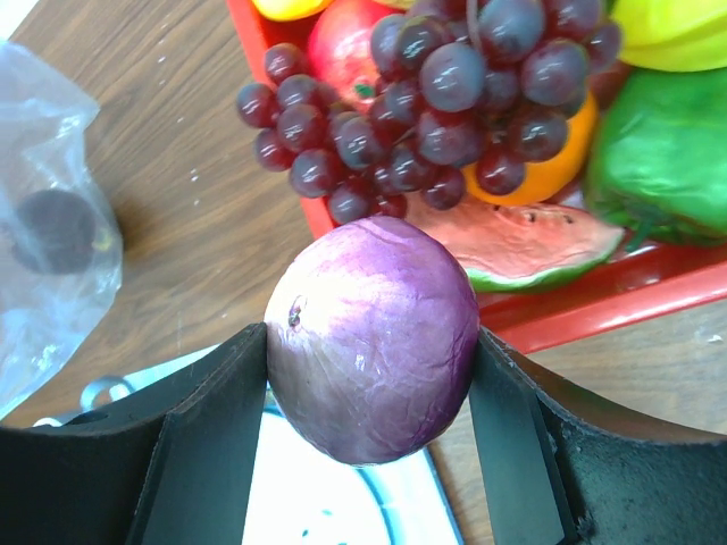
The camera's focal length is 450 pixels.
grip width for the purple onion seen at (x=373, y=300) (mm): 66
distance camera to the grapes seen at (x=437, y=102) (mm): 148
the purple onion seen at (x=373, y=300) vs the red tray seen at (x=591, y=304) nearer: purple onion
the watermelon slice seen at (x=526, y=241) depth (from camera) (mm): 236
